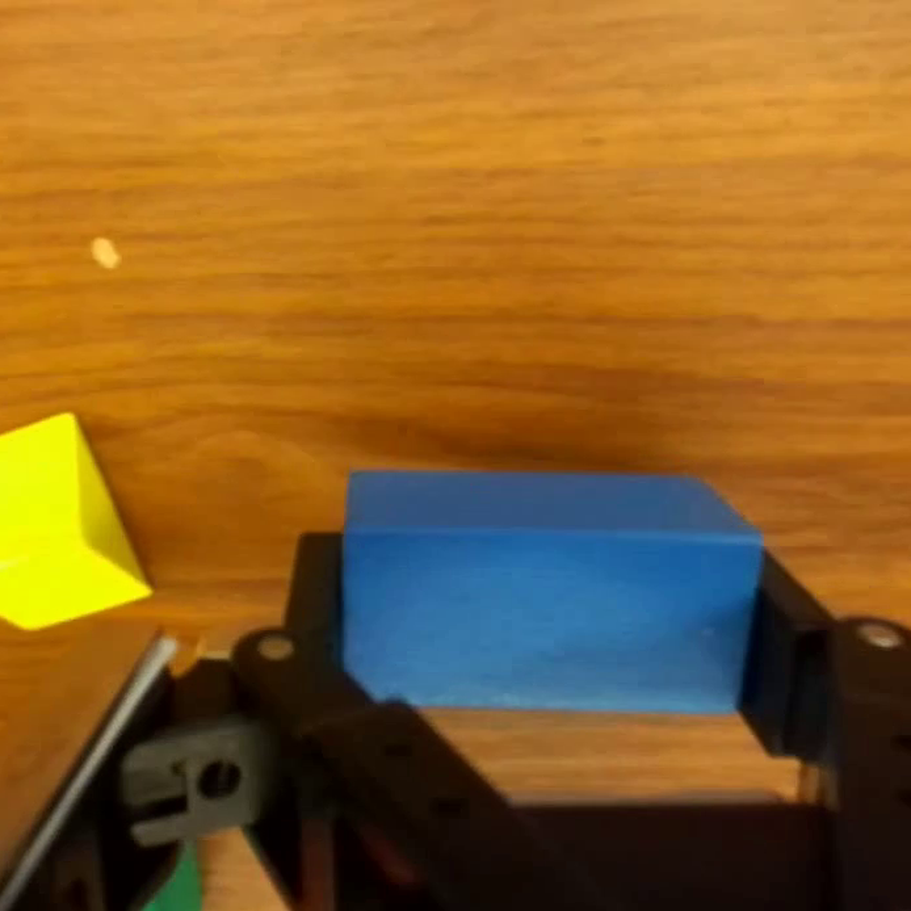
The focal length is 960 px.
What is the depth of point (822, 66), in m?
0.167
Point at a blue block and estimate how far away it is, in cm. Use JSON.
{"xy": [549, 592], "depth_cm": 14.4}
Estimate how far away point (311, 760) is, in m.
0.099
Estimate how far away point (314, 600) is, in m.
0.134
